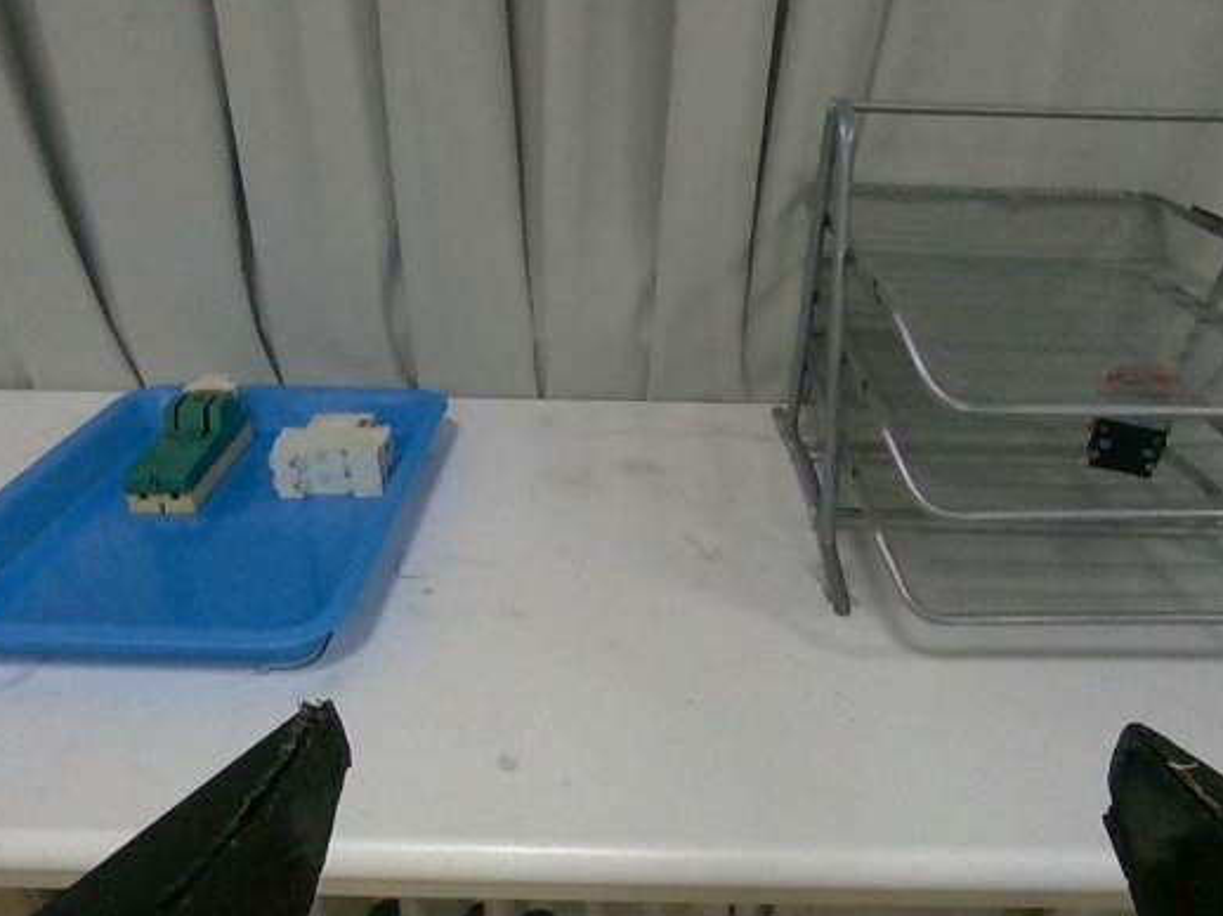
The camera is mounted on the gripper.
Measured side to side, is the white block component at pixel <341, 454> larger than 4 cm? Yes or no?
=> Yes.
